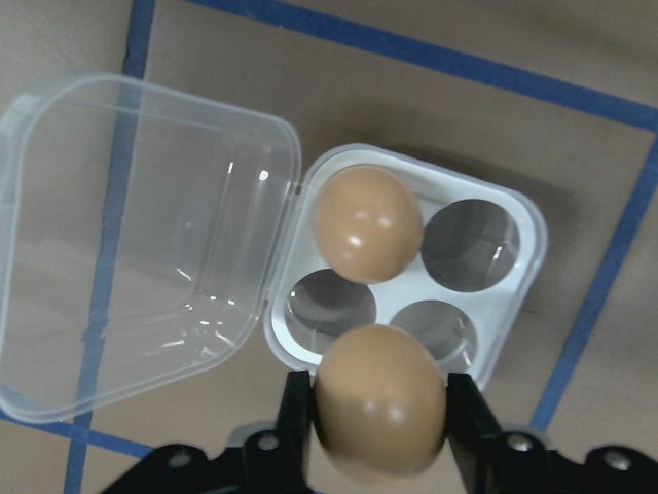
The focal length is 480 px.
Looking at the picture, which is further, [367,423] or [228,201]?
[228,201]

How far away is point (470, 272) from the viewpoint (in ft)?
0.690

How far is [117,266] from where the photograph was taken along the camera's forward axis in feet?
0.782

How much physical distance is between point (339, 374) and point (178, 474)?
1.97 inches

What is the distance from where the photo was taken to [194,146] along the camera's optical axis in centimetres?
22.2

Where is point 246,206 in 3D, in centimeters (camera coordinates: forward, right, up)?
(22.7, -4.1, 2.0)

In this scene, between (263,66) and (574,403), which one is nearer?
(263,66)

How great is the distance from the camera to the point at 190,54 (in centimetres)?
21.2

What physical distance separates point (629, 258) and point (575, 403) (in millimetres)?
80

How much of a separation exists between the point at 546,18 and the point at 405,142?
0.077 m

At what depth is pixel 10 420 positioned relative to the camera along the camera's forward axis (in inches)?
10.50

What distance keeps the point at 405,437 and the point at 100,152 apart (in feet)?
0.620

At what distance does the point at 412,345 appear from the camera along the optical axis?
138 mm

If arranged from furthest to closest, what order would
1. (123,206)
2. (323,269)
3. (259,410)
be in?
(259,410) → (123,206) → (323,269)

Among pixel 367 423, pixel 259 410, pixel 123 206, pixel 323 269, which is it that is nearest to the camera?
pixel 367 423

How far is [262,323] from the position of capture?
245 mm

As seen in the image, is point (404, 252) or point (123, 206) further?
point (123, 206)

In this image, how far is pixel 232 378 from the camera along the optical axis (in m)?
0.253

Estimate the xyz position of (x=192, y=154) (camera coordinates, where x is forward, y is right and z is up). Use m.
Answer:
(0.223, -0.066, 0.043)

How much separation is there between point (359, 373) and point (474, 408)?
32 millimetres

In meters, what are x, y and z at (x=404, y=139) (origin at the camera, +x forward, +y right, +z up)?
(0.216, 0.032, 0.049)

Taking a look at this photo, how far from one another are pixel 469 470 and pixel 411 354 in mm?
32

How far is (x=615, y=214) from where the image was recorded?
219mm
